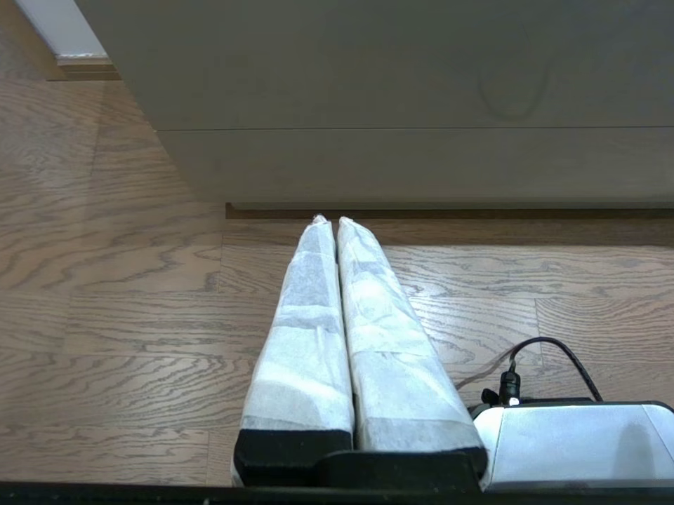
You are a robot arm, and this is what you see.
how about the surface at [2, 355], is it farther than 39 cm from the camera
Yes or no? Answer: yes
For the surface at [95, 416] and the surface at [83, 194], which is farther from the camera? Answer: the surface at [83, 194]
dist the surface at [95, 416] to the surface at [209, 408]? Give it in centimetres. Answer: 20.9 cm
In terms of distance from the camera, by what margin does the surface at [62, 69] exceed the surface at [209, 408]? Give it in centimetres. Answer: 19.4 cm
